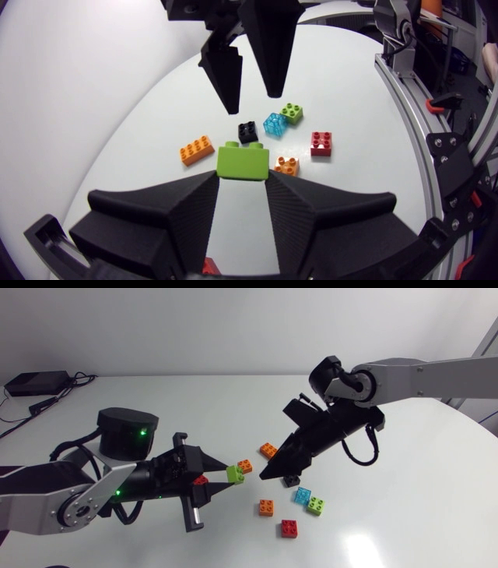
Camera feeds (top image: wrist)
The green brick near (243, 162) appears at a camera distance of 107 millimeters.
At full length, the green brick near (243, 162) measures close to 32 millimeters.
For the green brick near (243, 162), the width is 21 millimeters.
